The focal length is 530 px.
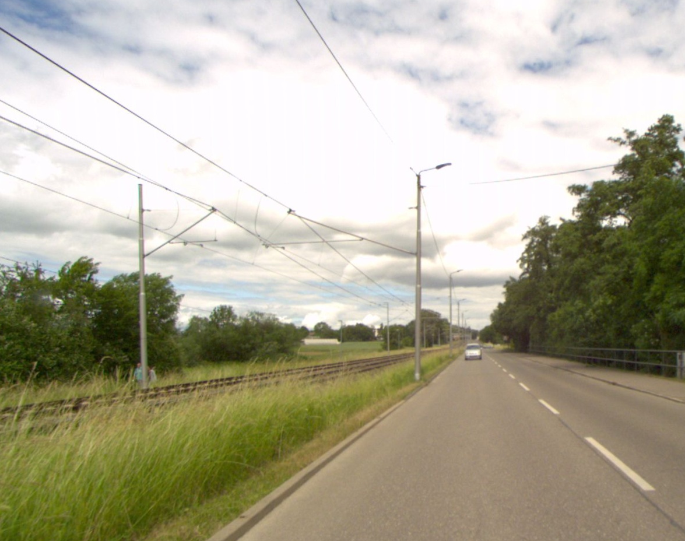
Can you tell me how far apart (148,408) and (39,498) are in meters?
2.19

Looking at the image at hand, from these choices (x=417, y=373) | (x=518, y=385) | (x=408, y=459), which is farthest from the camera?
(x=417, y=373)

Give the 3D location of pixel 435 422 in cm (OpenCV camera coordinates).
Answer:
(201, 318, 1075)

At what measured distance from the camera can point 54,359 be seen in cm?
2933

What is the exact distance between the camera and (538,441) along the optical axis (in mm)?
7929

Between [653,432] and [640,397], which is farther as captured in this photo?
[640,397]

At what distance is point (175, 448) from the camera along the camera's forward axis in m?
5.48

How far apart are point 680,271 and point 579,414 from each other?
1499 cm

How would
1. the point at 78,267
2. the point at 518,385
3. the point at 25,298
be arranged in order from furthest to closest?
the point at 78,267, the point at 25,298, the point at 518,385

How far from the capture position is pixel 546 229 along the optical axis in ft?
187

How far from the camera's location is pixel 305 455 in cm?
799

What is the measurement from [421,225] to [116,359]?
2039cm

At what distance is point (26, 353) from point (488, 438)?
25.5m

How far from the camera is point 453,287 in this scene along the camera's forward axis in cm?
5364

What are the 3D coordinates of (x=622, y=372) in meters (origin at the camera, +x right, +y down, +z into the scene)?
(14.29, 4.99, 24.14)

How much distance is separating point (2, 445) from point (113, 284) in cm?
3219

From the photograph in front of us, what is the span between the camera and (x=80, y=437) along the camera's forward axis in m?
5.76

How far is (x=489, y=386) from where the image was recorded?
18959 millimetres

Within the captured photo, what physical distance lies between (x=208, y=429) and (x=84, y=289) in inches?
1119

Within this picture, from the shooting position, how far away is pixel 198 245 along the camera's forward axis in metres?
24.2

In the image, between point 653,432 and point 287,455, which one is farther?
point 653,432

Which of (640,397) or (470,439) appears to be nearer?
(470,439)

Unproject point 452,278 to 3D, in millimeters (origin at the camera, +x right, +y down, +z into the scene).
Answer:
(11705, 778, 53735)
